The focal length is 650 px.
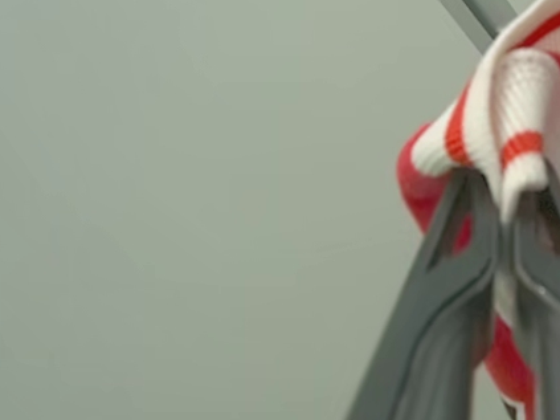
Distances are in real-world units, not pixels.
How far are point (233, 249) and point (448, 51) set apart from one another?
1.079ft

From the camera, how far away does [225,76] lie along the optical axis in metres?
0.637

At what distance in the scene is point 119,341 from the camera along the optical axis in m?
0.606

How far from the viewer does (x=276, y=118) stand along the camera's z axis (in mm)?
654

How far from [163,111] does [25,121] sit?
0.103 m

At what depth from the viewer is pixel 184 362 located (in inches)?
24.52

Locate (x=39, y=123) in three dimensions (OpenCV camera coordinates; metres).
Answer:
(-0.185, -0.071, 0.585)

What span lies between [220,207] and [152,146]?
79 mm

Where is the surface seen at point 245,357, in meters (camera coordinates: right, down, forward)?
(-0.027, 0.132, 0.641)

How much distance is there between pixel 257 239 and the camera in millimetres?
647

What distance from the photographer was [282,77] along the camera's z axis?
0.657 metres

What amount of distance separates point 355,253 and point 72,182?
0.262 meters

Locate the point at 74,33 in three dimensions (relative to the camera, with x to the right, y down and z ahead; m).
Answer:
(-0.165, -0.148, 0.592)

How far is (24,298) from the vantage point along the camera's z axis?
0.582 m

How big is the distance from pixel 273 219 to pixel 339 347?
0.475ft

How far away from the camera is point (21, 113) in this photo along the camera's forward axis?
0.581 meters

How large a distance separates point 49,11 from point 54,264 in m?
0.205

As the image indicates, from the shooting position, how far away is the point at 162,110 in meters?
0.617
